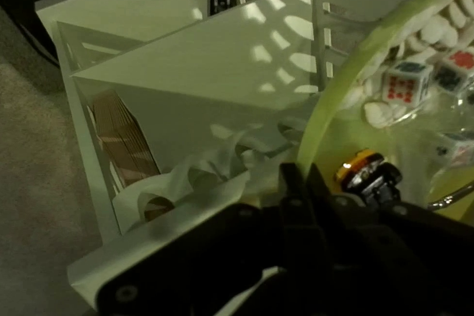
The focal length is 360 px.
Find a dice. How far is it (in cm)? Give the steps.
Pixel: (406, 76)
Opposite edges: (402, 104), (410, 61)
Size in pixels = √((410 − 402)² + (104 − 61)²) = 44 px
Actual size ≈ 2.0 cm
Distance from the camera = focal length × actual size / size in pixels = 360 × 2.0 / 44 = 16.4 cm
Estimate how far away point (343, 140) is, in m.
0.17
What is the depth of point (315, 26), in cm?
56.0
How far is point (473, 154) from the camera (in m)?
0.18
